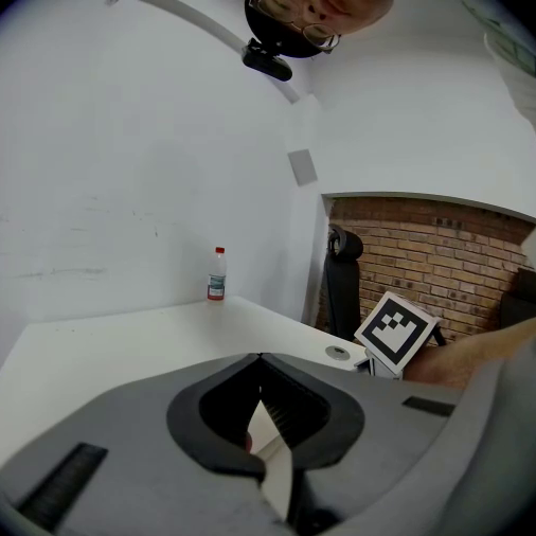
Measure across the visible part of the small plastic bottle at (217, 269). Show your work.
Physical span ≈ 19.7 cm
Endpoints: (215, 300), (219, 247)
Span in pixels = √((219 - 215)² + (300 - 247)²) = 53 px
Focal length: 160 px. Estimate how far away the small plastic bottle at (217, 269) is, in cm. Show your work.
Depth = focal length · physical span / span in pixels = 160 · 19.7 / 53 = 59.5 cm
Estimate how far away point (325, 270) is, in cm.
63.0
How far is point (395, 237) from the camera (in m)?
0.863
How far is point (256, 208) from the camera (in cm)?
81.7
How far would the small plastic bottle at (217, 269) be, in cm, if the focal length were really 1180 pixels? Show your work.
Depth = focal length · physical span / span in pixels = 1180 · 19.7 / 53 = 438.6 cm
